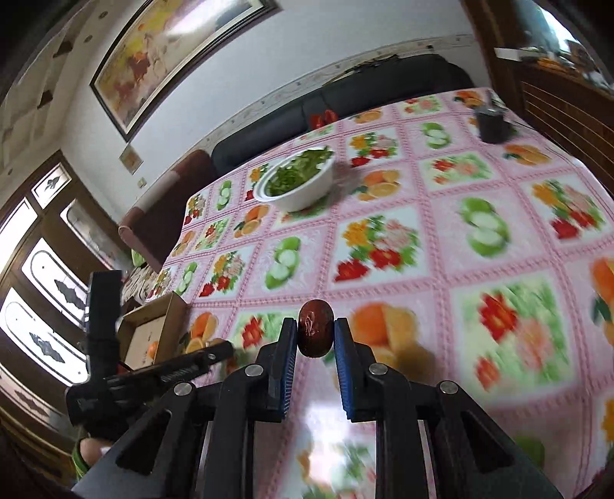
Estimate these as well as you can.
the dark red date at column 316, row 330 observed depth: 4.2 inches
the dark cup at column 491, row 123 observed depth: 9.4 inches
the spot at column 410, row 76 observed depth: 37.3 inches
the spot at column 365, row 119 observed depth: 16.8 inches
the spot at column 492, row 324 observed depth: 5.5 inches
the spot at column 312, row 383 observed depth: 7.3 inches
